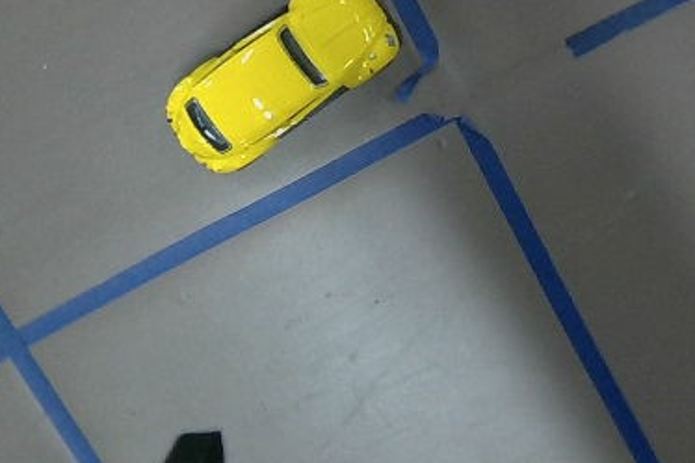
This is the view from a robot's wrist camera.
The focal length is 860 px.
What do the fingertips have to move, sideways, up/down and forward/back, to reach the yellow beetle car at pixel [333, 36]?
Go 5.0 cm left, 7.6 cm up and 21.1 cm forward.
